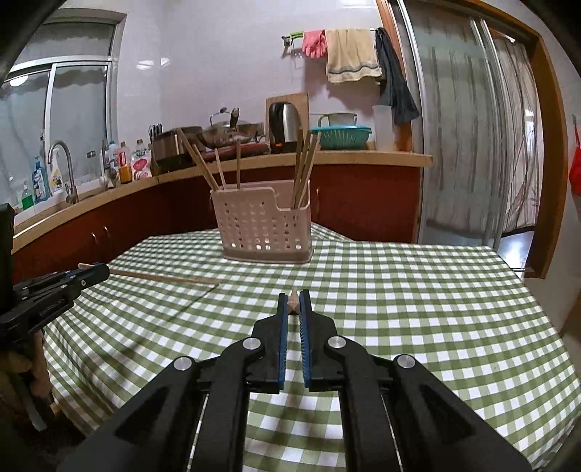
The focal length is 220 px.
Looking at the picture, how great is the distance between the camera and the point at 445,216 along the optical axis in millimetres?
1322

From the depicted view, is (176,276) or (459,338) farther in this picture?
(176,276)

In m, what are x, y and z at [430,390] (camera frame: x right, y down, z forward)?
(0.040, 0.042, 0.045)

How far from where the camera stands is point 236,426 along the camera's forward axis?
0.126 ft

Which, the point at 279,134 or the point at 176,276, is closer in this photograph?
the point at 176,276

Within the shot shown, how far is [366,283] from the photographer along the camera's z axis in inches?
13.41

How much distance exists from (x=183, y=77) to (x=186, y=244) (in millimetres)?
1525

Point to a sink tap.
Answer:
[70, 172]

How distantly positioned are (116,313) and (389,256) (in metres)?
0.529

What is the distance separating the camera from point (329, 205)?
73.5 centimetres

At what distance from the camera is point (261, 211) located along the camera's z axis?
388mm

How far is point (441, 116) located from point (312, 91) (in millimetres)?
880

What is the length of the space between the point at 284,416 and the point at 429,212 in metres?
1.595

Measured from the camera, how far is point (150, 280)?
39.4 centimetres

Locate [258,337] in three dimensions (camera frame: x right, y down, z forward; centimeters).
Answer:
(-1.3, 3.5, 8.0)

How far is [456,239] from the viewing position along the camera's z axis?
135.2cm

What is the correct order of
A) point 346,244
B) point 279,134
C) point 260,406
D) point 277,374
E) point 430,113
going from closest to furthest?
point 277,374 < point 260,406 < point 346,244 < point 279,134 < point 430,113

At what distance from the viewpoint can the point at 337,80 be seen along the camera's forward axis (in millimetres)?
925
